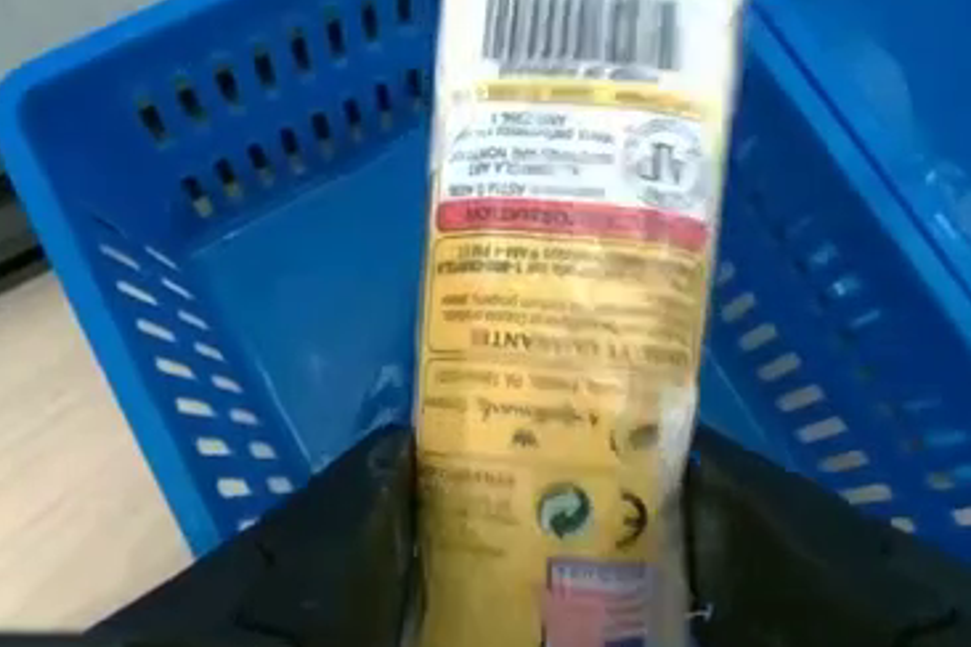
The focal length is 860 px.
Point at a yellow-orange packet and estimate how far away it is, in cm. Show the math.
Location: (566, 293)
Edges: (416, 352), (699, 374)
Span in the image = sqrt((699 - 416)^2 + (374 - 352)^2) = 284 px
Real span: about 3.0 cm
Distance from the camera = focal length * real span / span in the image = 860 * 3.0 / 284 = 9.1 cm
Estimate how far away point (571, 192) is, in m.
0.087
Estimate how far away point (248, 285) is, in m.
0.174
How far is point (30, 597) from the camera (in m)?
0.161
